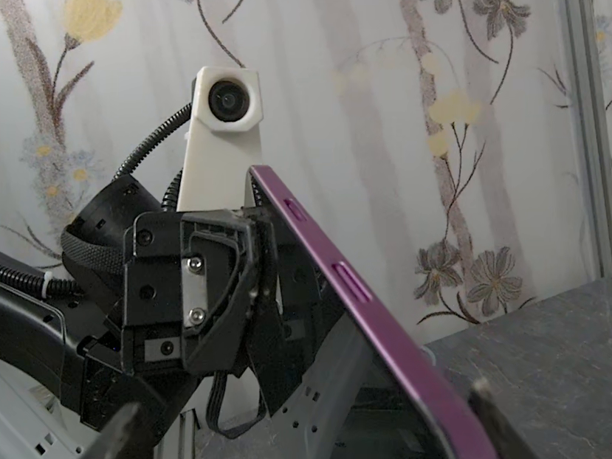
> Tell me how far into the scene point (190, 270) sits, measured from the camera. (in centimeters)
Somewhere near 23.3 cm.
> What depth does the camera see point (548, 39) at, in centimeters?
I'd estimate 77.7 cm.
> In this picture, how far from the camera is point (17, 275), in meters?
0.367 m from the camera.
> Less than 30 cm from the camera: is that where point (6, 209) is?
no
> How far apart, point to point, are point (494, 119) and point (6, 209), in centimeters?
Estimated: 73.6 cm.
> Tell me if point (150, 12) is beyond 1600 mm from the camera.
no
